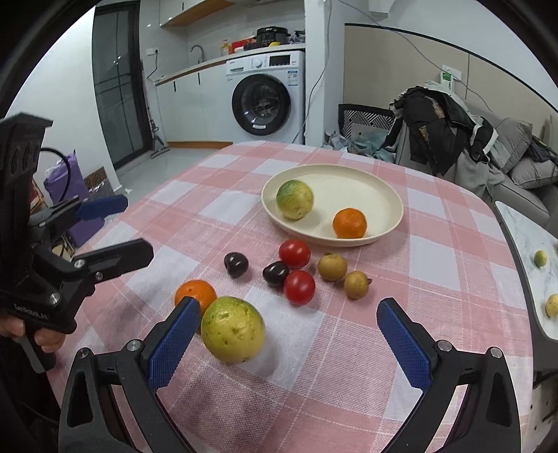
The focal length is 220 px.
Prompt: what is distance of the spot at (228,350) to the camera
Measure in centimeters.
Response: Somewhere near 12.0 centimeters.

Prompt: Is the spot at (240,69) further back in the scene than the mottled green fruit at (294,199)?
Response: Yes

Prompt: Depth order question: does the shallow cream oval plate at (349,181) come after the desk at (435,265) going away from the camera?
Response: Yes

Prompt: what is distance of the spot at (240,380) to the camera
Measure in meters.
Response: Roughly 0.134 meters.

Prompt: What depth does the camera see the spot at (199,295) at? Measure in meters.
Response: Maybe 0.160 meters.

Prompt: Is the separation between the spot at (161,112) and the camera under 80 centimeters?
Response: No

